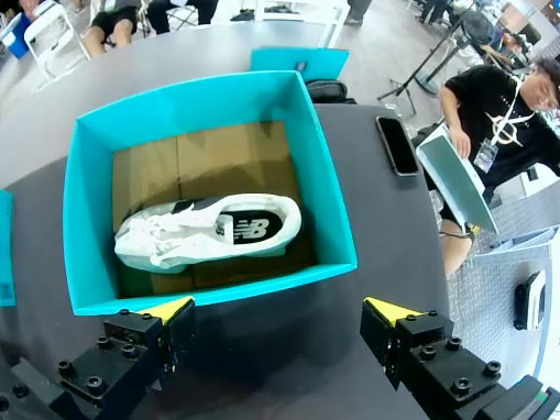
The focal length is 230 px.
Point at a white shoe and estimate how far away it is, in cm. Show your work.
Position in the image: (205, 231)
Edge pixels: (203, 200), (211, 260)
Size in the image = sqrt((211 - 203)^2 + (260 - 200)^2) = 61 px
Physical size ≈ 7.8 cm
Depth = focal length * physical size / size in the image = 230 * 7.8 / 61 = 29.4 cm
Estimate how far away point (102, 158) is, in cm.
32.7
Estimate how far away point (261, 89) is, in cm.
33.7
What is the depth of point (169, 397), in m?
0.300
